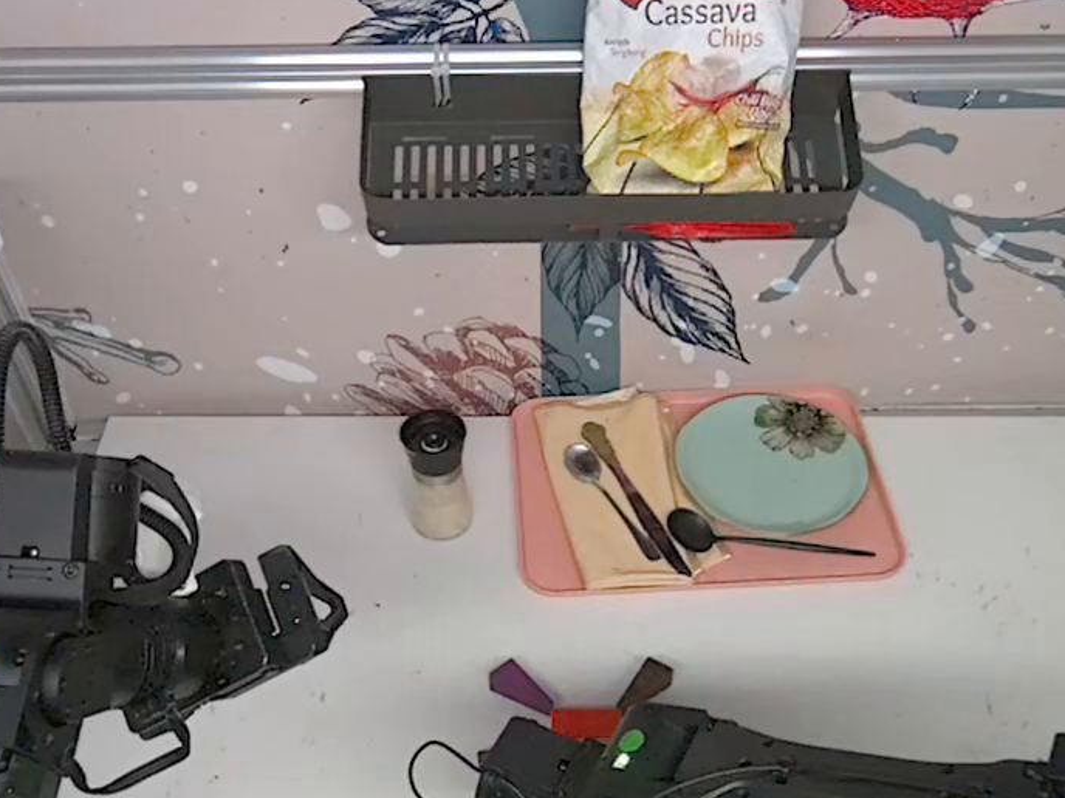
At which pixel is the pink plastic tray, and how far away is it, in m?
(654, 491), 1.153 m
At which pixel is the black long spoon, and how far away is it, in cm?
(689, 528), 110.8 cm
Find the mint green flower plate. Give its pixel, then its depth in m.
(743, 464), 1.174 m
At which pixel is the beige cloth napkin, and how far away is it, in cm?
(606, 551), 110.6 cm
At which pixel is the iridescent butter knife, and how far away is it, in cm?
(672, 554), 110.4 cm
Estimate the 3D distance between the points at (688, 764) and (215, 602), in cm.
27.1
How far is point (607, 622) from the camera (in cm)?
107.3
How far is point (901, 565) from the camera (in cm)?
109.7
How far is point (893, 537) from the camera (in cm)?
112.1
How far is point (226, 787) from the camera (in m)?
0.963
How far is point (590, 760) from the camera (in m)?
0.680
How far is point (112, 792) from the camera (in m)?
0.551
